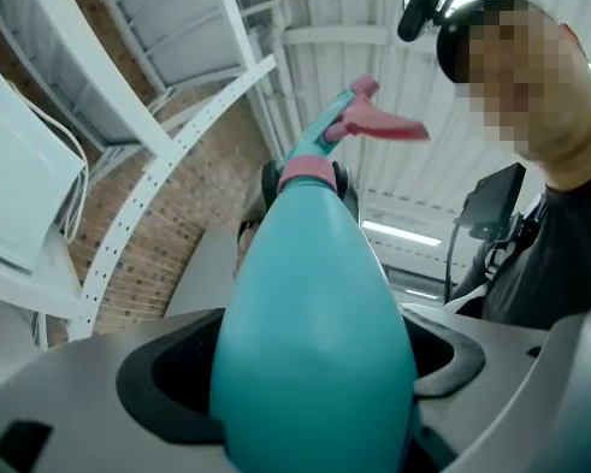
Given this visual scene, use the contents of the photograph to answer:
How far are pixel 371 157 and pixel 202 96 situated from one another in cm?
177.0

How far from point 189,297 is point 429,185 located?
8.695 ft

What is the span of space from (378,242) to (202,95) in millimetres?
3998

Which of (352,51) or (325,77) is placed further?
(325,77)

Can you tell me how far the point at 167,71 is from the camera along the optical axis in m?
0.584

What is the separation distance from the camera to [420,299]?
3698mm

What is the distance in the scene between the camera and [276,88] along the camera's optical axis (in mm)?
1188

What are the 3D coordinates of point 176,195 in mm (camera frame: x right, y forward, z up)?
(-813, 1108, 263)

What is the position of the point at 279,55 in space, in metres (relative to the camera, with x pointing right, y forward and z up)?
(-0.121, 0.875, 1.182)

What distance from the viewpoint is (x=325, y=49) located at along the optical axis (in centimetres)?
102.2

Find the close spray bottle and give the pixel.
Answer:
(318, 355)

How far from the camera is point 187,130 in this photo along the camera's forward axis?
1.296 ft

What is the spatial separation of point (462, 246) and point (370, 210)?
1765 mm

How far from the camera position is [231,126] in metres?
1.327

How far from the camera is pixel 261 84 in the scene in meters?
1.118

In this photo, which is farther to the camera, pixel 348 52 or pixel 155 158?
pixel 348 52

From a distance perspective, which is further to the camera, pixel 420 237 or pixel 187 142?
pixel 420 237

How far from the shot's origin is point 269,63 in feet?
1.766
